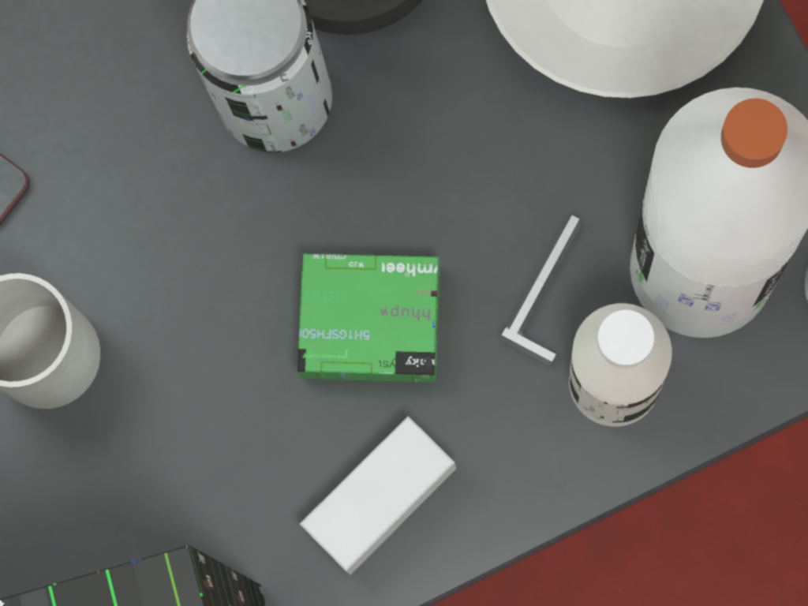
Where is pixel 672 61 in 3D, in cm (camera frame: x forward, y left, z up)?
(133.7, -16.6, 14.9)

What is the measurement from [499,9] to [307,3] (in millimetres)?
119

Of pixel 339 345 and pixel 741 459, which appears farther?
pixel 741 459

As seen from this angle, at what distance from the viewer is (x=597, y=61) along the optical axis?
1344mm

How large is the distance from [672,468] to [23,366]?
1.318ft

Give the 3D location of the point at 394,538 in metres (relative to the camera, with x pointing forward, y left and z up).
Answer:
(1.303, 0.006, -0.142)

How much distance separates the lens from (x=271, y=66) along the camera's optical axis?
120.6 cm

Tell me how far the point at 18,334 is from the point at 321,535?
232mm

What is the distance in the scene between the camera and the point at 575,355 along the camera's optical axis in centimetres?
121.0

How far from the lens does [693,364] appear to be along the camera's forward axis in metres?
1.314

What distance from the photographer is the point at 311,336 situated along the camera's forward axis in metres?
1.301

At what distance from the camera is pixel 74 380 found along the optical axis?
129.6 centimetres

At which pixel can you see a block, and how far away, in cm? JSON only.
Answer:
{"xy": [379, 495], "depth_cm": 127.4}

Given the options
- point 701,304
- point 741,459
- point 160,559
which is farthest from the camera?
point 741,459

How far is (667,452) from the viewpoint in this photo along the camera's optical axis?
1.305 meters

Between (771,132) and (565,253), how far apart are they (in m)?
0.320

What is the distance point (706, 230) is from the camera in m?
1.081

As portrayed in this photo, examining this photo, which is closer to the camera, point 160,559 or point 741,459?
point 160,559
